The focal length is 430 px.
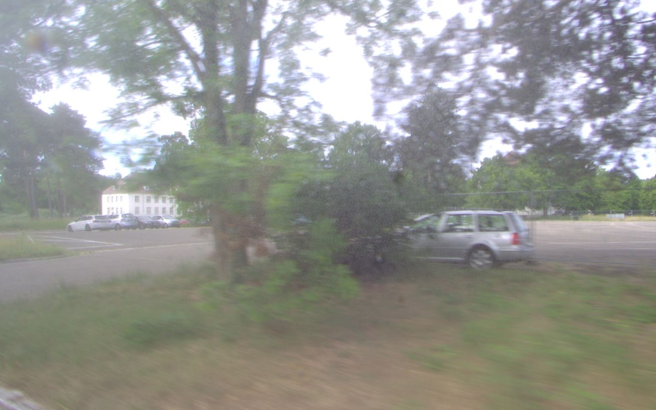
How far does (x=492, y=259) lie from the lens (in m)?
9.56

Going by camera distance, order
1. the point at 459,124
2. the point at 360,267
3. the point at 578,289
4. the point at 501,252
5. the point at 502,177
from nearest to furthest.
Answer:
the point at 578,289
the point at 459,124
the point at 360,267
the point at 501,252
the point at 502,177

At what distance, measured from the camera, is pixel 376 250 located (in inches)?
310

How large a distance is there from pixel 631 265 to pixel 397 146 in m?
8.14

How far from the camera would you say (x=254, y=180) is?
4204mm

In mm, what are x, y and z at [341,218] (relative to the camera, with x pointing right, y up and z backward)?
(237, -227, -7379)

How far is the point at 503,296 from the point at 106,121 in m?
7.20

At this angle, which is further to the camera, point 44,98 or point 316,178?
point 44,98

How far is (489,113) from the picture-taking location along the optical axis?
7472mm

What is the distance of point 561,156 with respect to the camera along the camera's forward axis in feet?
34.3

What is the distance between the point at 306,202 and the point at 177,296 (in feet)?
8.45

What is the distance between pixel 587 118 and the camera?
995cm

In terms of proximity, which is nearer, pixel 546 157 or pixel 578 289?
pixel 578 289

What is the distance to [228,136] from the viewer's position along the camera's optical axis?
301 inches

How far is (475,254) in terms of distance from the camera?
9.81m

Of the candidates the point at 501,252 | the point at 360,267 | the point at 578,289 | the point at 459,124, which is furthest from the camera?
the point at 501,252

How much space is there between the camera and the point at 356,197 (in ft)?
23.2

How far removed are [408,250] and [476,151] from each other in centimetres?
262

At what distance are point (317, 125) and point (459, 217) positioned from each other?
15.2 feet

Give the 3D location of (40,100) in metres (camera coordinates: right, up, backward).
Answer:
(-4.31, 1.51, -6.96)

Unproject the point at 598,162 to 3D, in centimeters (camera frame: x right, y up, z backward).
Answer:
(668, 101, -1017)

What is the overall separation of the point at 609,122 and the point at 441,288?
7112 millimetres

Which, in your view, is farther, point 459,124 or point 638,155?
point 638,155
